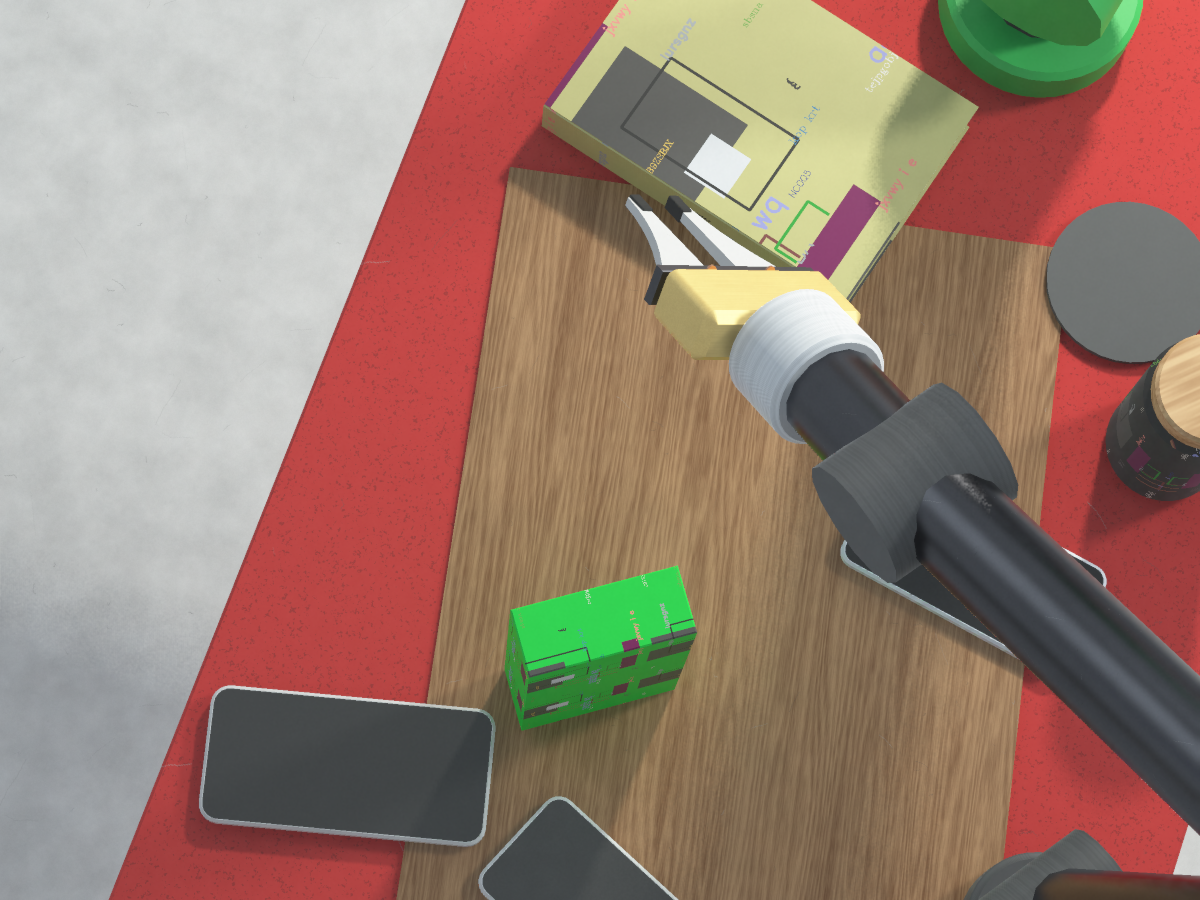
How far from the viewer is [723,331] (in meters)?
1.439

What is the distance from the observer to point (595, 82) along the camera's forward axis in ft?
6.066

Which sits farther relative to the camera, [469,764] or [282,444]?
[282,444]

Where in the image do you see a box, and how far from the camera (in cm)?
(598, 647), 162.9 cm

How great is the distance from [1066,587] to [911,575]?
0.499 metres

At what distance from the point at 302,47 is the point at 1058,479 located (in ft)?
3.710

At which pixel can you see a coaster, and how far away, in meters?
(1125,281), 1.867 meters

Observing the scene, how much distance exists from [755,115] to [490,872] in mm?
460

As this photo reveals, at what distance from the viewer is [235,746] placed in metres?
1.772

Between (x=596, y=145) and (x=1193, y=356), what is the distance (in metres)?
0.367

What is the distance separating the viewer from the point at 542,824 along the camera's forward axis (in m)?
1.770

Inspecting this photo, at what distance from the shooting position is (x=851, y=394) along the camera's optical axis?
1397 millimetres

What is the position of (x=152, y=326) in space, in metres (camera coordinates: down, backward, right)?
(-0.105, -2.709, -0.379)

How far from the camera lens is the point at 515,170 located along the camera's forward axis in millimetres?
1870

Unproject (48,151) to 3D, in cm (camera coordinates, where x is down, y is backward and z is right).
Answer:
(-25.6, -274.2, -47.3)

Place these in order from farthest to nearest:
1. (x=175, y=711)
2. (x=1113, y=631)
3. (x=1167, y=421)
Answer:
(x=175, y=711)
(x=1167, y=421)
(x=1113, y=631)

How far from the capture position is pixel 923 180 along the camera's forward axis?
184.3 centimetres

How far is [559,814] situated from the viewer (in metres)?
1.771

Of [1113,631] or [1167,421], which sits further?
[1167,421]
